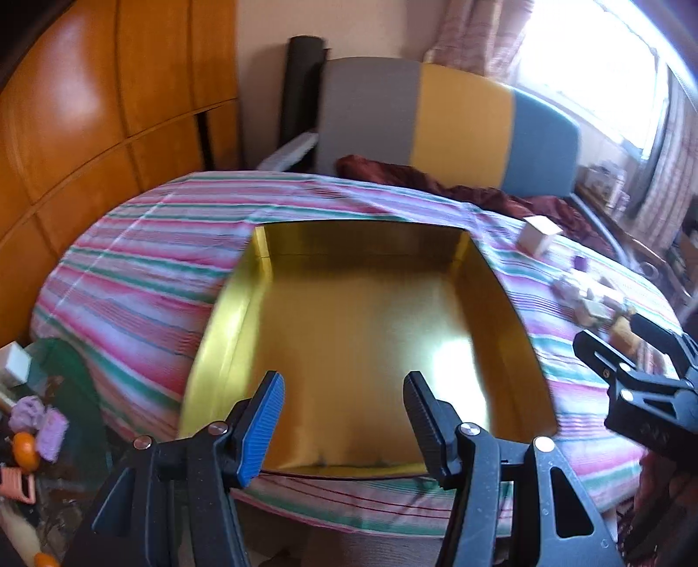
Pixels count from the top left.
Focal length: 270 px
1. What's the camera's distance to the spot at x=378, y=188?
Its depth is about 504 mm.
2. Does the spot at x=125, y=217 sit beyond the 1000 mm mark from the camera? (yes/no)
No.
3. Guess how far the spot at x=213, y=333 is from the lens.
The camera is 207 mm from the spot at x=213, y=333.
